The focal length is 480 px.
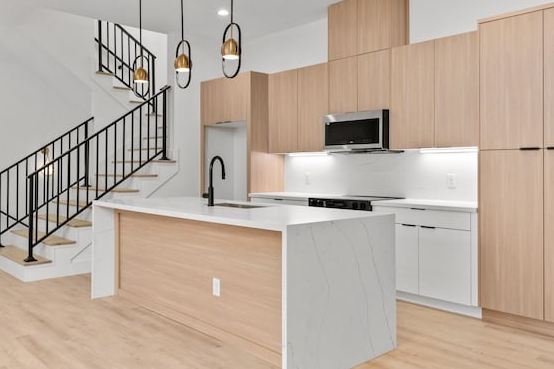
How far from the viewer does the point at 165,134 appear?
611cm

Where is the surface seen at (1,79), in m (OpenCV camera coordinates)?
(-3.90, -1.49, 6.71)

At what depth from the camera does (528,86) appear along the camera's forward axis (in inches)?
138

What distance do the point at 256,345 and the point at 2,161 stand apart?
5.51 metres

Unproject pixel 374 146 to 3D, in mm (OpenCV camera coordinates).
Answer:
(925, -361, 4603)

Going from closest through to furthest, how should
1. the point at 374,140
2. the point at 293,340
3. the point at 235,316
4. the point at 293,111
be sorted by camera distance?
the point at 293,340 < the point at 235,316 < the point at 374,140 < the point at 293,111

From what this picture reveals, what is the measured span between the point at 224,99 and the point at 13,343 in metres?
3.78

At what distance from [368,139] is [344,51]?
3.45ft

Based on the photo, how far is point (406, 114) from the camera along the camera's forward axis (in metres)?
4.46

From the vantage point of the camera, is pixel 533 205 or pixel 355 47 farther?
pixel 355 47

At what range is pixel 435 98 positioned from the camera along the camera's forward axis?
13.9 feet

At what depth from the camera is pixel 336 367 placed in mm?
2714

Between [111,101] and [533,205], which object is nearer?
[533,205]

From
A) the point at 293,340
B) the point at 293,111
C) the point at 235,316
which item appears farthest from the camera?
the point at 293,111

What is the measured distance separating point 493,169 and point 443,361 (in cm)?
154

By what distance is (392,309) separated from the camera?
3.10m

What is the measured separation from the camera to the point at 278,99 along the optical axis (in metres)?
5.71

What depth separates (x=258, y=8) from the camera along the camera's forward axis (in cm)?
527

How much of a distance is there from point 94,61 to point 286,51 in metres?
2.71

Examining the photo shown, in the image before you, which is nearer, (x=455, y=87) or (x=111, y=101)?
(x=455, y=87)

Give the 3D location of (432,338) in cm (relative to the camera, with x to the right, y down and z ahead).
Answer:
(106, 105, 332)

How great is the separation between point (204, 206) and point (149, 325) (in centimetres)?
96

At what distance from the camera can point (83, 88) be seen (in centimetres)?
725
